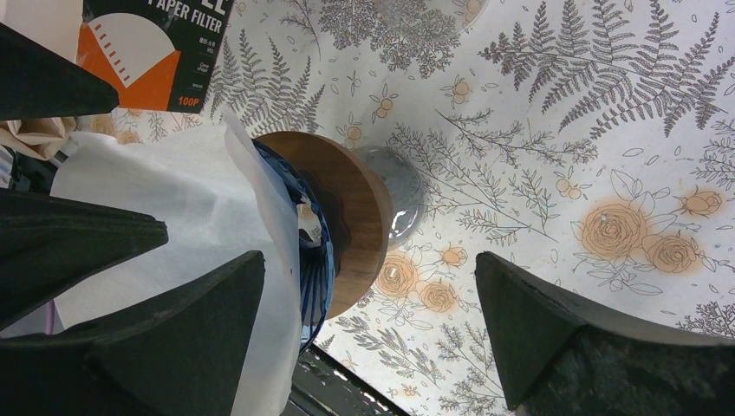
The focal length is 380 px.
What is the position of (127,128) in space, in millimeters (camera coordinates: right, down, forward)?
(-261, -90, 399)

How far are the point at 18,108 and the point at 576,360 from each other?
211 mm

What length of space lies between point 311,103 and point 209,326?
0.859ft

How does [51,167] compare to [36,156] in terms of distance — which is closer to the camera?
[36,156]

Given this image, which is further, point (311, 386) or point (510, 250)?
point (311, 386)

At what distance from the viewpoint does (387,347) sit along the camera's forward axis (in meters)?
0.34

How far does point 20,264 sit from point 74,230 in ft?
0.06

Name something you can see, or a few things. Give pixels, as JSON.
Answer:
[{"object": "vessel", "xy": [399, 191]}, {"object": "dripper", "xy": [317, 276]}]

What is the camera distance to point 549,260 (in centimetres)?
28.9

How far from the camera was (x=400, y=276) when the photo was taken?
329 millimetres

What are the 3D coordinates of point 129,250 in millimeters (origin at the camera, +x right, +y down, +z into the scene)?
(-85, 14, 131)

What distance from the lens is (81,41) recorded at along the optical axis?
0.23 metres

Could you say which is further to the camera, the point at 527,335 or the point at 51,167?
the point at 51,167

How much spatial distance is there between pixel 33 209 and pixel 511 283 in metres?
0.13

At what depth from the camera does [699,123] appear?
24.6 cm

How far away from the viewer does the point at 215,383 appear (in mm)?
103

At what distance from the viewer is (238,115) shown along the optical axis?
35.3cm

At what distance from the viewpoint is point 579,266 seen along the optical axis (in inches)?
11.13
